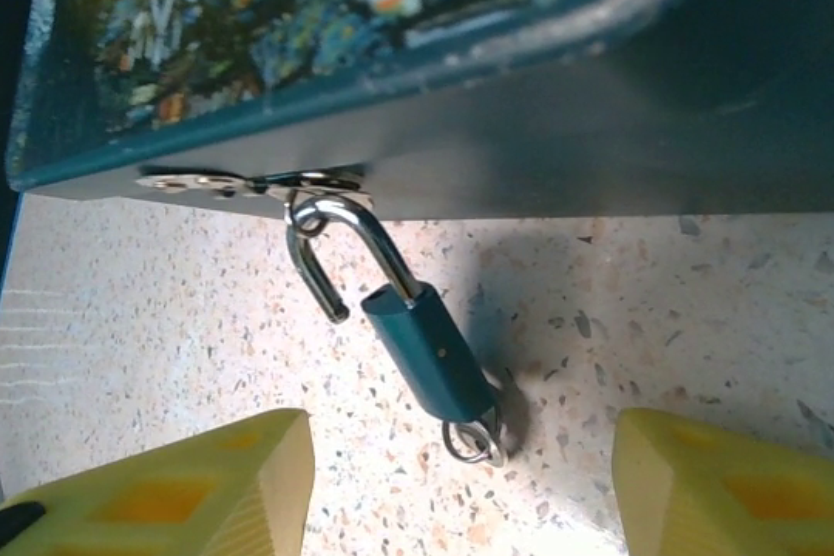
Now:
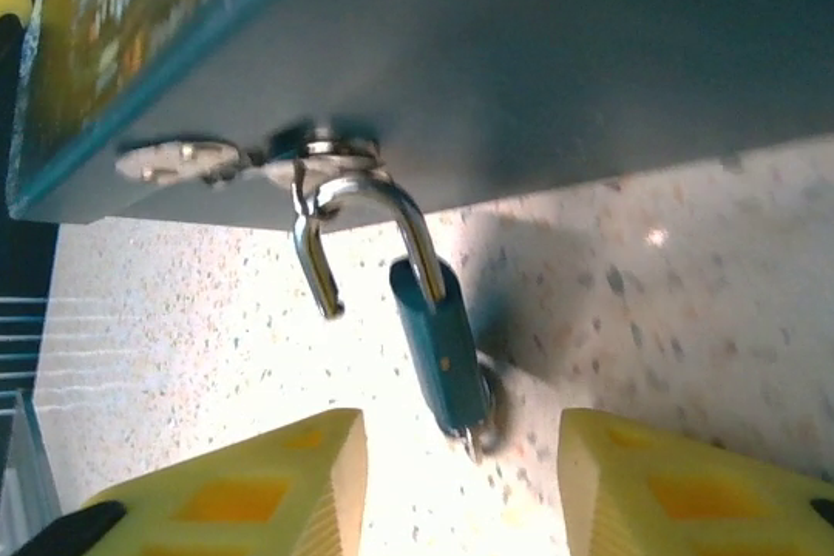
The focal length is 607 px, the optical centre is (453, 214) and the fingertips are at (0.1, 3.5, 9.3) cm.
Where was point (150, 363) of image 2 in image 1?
[115, 365]
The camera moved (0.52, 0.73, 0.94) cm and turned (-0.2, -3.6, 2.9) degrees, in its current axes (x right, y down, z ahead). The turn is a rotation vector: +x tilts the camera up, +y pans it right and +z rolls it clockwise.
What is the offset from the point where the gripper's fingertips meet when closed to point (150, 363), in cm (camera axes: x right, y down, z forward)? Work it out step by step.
In image 1: (115, 365)
Lens distortion: small
Corrected for the turn = (115, 365) rotated by (0.2, 3.6, -2.9) degrees = (171, 373)
Shift in x = 171 - 150 = 21 px
Pixels from centre = 171 - 453 = -282 px
Depth = (focal length × move right - pixels from centre × move ahead) / shift = (607 × 0.52 - (-282) × 0.94) / 21 = (315.64 - (-265.08)) / 21 = 580.72 / 21 = 27.7 cm
Right of the camera ≈ -14.0 cm
Down from the camera ≈ 6.9 cm
From the fingertips = (right, down, depth) - fingertips = (-14.0, 6.9, 27.7) - (0.1, 3.5, 9.3) = (-14.1, 3.4, 18.4) cm
Between the fingers? no
